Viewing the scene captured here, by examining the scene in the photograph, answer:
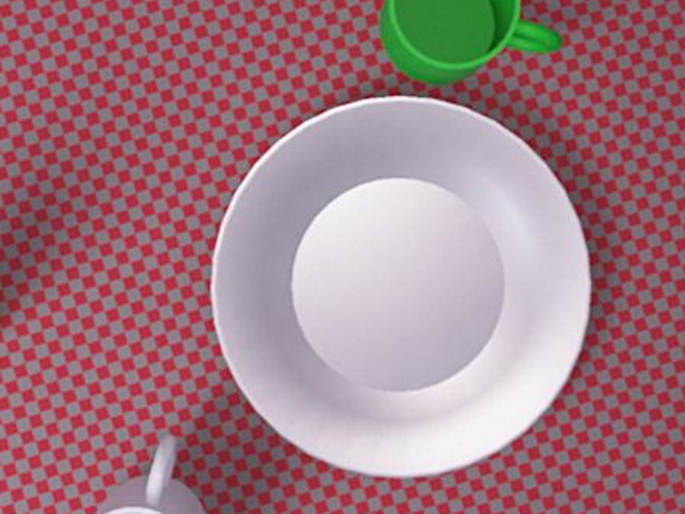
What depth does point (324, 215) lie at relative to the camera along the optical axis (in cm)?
77.6

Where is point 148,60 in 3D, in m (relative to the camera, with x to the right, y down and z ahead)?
(-0.131, -0.132, 0.772)

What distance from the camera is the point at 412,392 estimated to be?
781mm

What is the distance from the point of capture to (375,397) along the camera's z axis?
778 mm

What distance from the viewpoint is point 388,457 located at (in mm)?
764

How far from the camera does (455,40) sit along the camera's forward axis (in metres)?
0.777

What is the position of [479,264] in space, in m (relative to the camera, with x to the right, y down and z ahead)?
(0.092, 0.005, 0.781)

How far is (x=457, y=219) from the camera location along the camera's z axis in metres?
0.780

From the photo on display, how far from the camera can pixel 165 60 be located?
77.2cm

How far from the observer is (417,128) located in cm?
76.4

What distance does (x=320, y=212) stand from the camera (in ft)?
2.543
